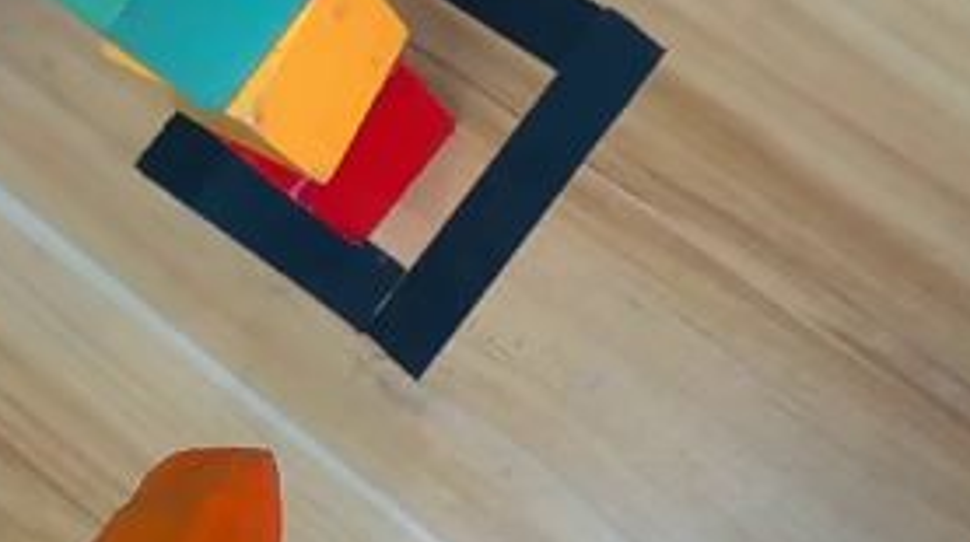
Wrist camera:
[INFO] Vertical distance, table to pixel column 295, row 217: 0.0 in
